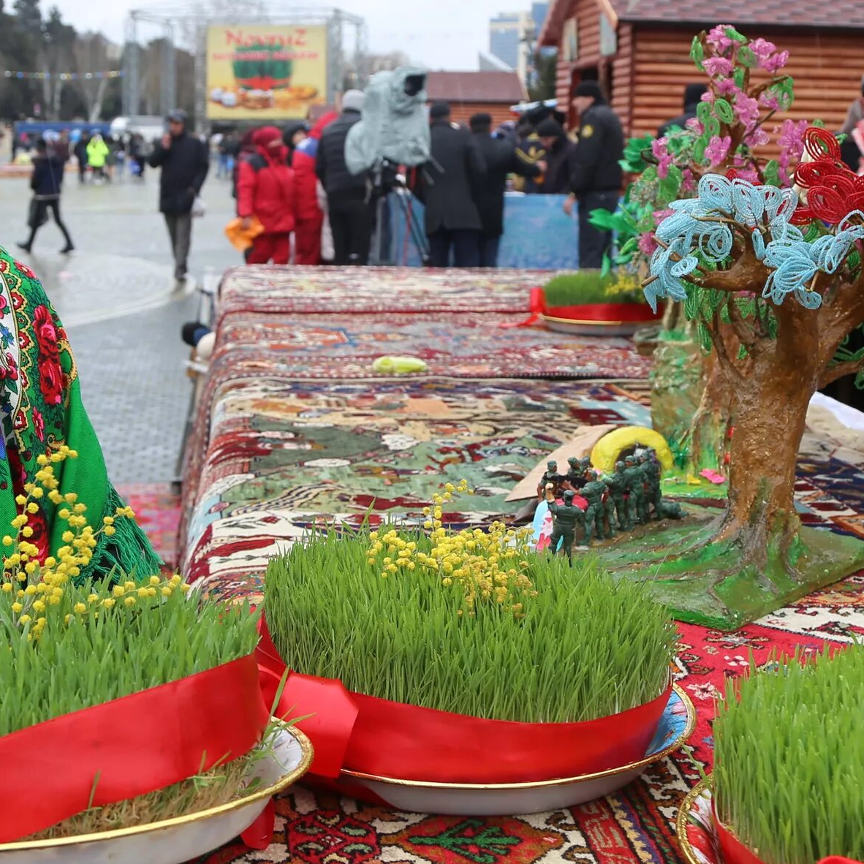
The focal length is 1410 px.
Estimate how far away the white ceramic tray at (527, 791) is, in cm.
149.9
